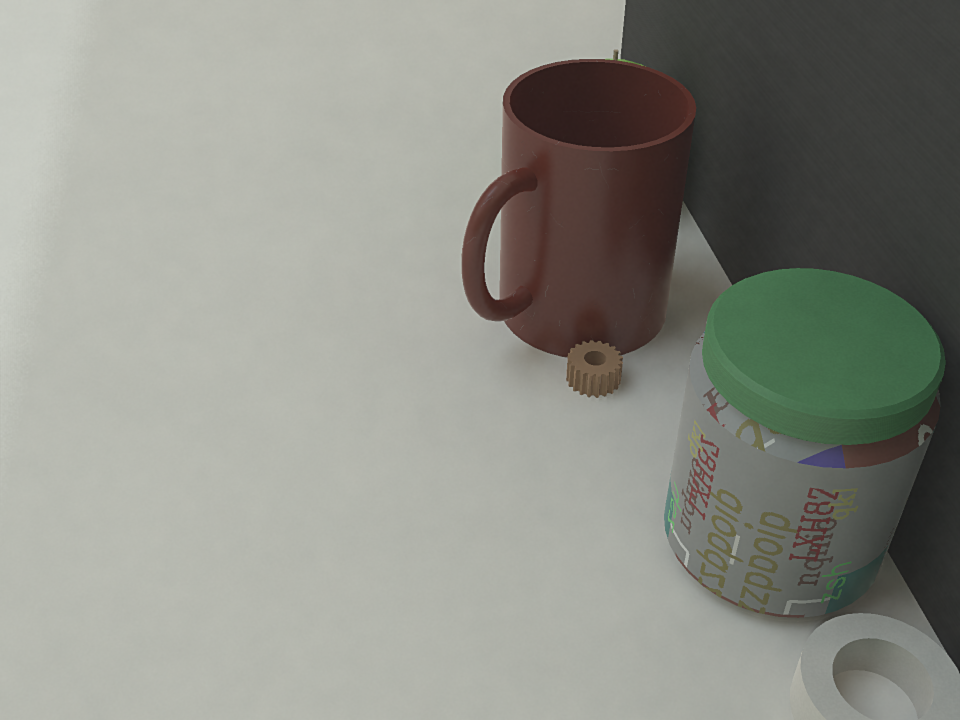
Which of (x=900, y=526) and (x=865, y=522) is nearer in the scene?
(x=865, y=522)

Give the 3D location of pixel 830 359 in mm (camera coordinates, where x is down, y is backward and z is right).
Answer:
(0, -345, 112)

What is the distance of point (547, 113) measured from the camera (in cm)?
50.2

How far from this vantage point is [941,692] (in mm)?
351

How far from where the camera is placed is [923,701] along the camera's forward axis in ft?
1.183

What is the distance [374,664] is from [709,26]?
0.347 meters

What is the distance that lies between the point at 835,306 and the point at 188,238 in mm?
349

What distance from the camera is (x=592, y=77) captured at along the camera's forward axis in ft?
1.625

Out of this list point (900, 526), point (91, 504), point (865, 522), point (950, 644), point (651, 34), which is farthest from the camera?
point (651, 34)

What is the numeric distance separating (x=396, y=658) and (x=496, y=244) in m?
0.256

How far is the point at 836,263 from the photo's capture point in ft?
1.420

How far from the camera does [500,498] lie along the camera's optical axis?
43.9 cm

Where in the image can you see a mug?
[584,205]

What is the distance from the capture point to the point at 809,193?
1.474ft

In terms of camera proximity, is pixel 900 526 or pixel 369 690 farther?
pixel 900 526

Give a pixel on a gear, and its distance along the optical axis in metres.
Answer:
(594, 368), 0.479 metres

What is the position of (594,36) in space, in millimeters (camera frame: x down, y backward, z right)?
(-228, -764, 81)

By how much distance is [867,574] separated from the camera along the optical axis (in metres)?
0.385

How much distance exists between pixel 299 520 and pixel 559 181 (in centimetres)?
17.3
